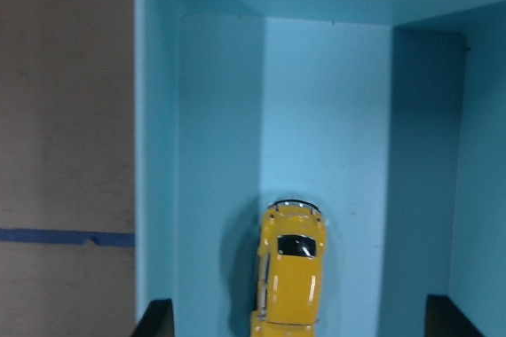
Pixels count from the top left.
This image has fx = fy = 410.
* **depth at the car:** 10.8 in.
